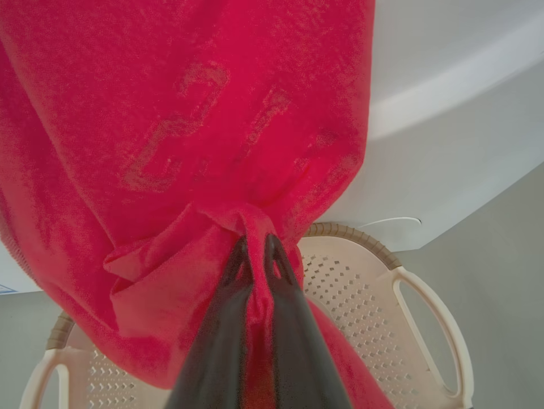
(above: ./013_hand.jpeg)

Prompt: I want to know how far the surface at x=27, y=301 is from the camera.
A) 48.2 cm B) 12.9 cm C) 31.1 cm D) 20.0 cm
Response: C)

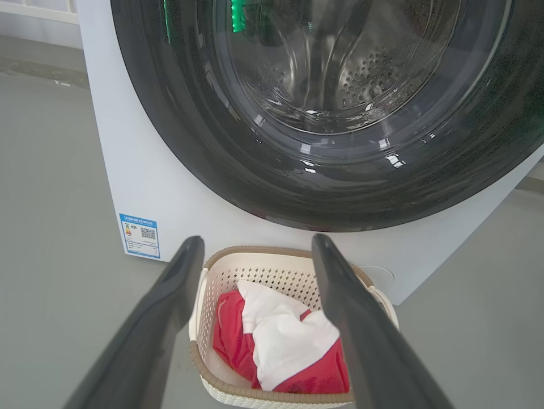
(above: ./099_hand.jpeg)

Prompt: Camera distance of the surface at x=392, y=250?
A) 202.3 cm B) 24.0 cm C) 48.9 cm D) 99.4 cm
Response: C)

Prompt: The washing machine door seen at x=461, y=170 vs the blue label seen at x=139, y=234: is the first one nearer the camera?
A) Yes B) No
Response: A)

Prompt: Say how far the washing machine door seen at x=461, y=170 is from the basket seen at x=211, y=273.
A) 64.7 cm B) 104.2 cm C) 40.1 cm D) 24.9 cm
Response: C)

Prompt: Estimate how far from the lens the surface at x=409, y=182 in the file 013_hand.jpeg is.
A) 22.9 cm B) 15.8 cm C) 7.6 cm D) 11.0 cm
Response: A)

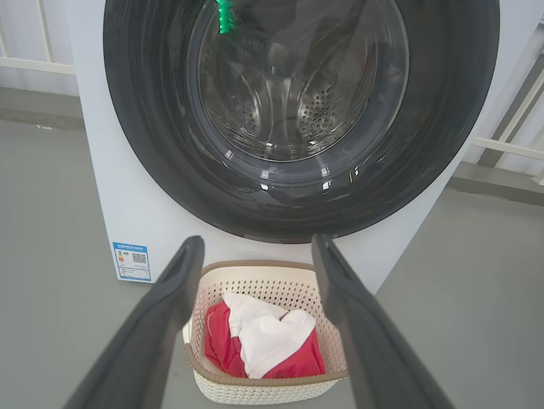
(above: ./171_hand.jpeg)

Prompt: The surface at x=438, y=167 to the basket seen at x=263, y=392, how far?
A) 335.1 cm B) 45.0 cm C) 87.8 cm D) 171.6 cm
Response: B)

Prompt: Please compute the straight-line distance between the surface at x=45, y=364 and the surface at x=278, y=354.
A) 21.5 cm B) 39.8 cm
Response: B)

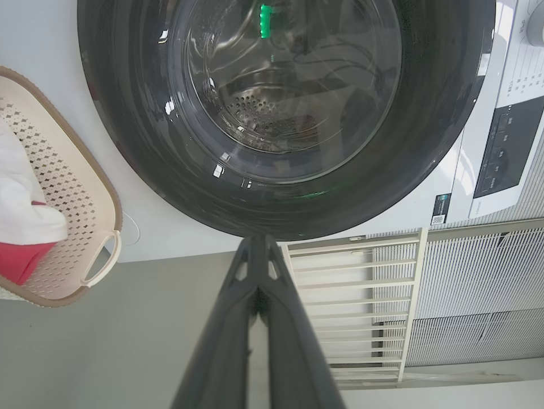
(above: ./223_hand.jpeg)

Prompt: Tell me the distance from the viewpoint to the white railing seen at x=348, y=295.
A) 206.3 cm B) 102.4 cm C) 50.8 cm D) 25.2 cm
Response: A)

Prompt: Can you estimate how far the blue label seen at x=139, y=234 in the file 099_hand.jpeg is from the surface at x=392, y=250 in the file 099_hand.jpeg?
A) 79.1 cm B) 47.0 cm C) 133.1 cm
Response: B)

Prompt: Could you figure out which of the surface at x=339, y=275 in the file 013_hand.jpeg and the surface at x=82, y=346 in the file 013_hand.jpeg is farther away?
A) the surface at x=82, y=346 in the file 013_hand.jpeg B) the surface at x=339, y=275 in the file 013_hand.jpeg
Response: B)

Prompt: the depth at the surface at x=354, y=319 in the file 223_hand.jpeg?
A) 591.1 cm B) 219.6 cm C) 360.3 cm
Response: B)

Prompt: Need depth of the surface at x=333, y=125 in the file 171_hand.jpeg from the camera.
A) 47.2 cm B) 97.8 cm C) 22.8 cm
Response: A)

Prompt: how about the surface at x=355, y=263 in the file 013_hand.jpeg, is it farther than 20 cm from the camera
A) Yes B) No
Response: A)

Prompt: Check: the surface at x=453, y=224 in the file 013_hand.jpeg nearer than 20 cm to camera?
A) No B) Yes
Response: A)

